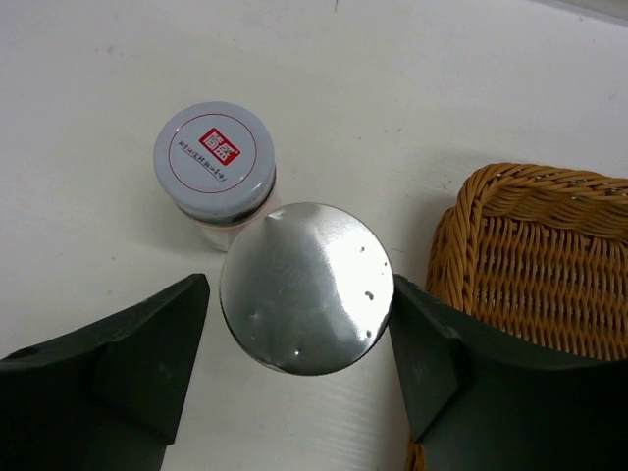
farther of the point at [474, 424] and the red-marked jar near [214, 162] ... The red-marked jar near [214, 162].
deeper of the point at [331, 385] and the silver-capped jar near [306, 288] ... The point at [331, 385].
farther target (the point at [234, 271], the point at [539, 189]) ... The point at [539, 189].
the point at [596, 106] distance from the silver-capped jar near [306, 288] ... 35 centimetres.
